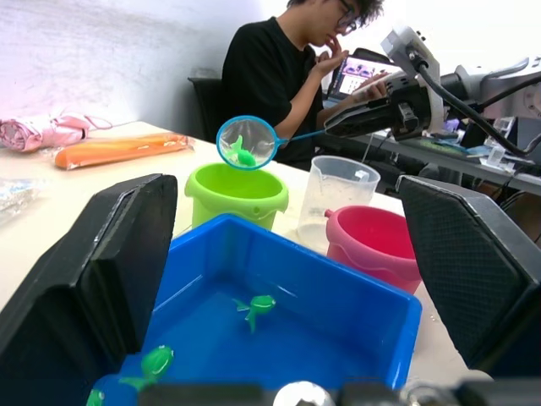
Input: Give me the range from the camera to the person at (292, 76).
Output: 1.022 m
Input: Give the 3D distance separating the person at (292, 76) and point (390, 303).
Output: 0.886 m
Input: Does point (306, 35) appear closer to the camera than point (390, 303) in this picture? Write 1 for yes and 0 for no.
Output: 0
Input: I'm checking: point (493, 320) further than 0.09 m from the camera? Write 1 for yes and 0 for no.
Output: 0
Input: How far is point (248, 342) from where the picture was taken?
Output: 0.280 m
